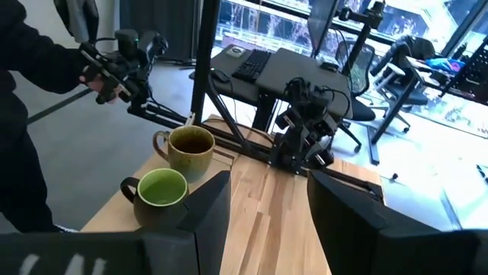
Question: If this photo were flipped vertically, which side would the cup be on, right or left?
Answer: left

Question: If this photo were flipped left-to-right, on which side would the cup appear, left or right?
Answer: right

